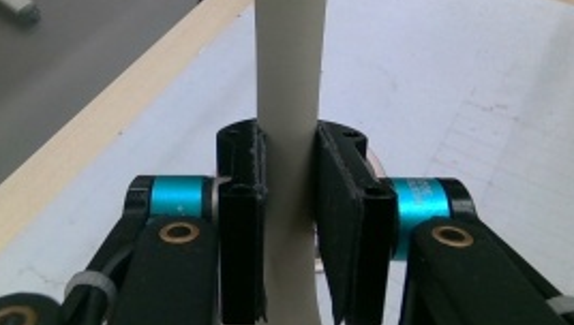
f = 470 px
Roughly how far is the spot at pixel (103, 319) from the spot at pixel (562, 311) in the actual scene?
2.4in
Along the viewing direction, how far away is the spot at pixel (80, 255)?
14.5in
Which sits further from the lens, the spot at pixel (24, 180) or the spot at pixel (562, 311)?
the spot at pixel (24, 180)
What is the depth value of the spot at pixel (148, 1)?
61.5in
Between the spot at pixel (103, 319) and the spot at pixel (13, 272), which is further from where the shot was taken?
the spot at pixel (13, 272)
